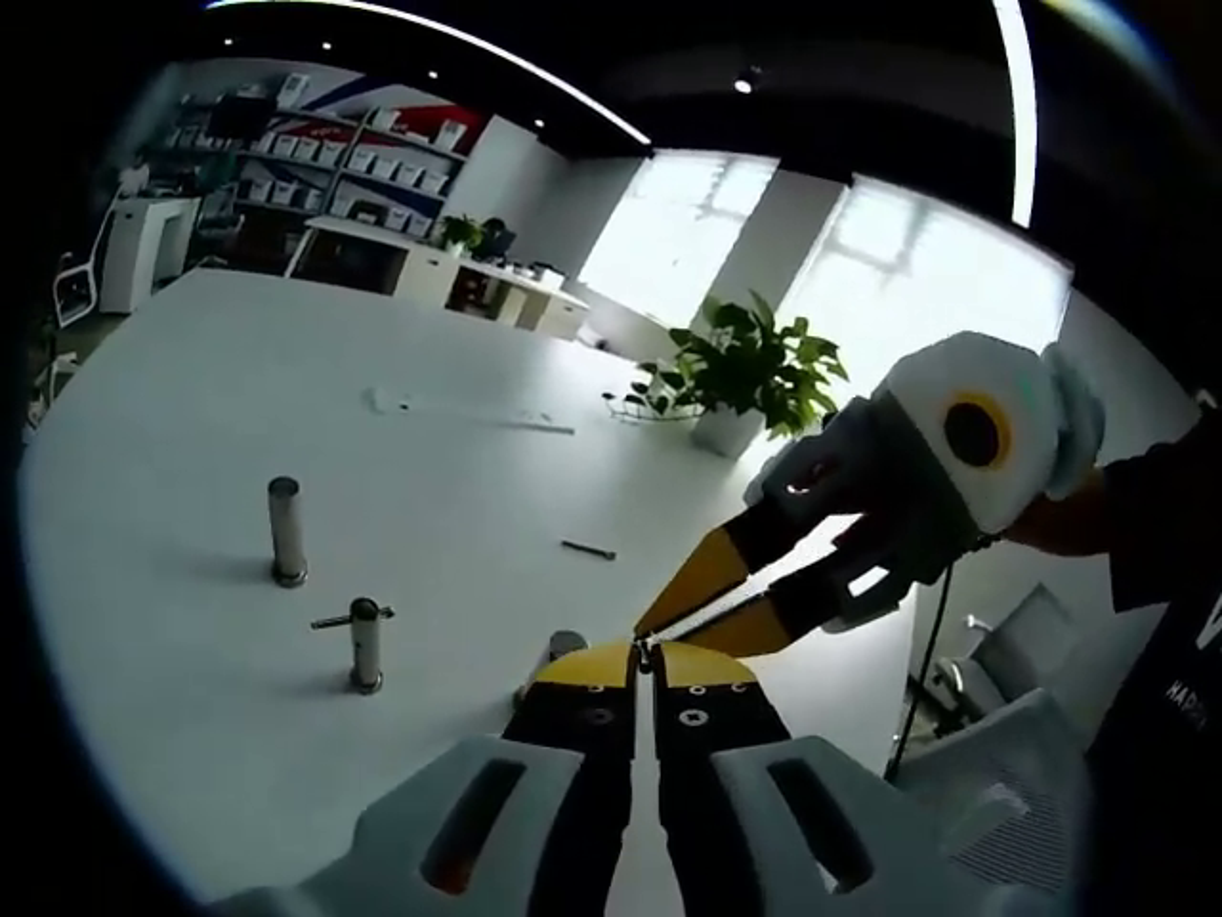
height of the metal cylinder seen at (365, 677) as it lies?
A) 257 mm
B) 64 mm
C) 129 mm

B) 64 mm

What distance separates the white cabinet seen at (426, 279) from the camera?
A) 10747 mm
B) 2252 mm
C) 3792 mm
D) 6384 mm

B) 2252 mm

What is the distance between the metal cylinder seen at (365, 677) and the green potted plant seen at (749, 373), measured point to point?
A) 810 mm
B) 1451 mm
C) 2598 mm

A) 810 mm

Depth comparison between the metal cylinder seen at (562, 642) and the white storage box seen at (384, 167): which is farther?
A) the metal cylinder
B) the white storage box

B) the white storage box

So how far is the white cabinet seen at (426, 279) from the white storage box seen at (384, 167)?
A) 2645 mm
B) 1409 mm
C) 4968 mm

A) 2645 mm

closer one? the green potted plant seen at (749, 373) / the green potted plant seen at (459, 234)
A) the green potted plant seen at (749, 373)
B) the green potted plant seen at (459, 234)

A) the green potted plant seen at (749, 373)

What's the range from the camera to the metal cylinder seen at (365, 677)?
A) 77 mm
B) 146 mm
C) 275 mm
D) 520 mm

B) 146 mm

